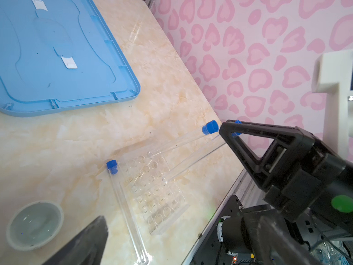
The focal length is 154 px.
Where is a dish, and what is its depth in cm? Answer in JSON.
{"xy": [34, 224], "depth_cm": 18.0}
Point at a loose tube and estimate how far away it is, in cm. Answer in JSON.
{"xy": [126, 209], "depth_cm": 25.4}
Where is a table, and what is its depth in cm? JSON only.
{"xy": [26, 155], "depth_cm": 21.1}
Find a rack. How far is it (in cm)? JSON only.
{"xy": [157, 197], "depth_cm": 29.4}
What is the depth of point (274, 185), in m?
0.148
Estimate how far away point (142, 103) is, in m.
0.372
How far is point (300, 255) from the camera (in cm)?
6.3
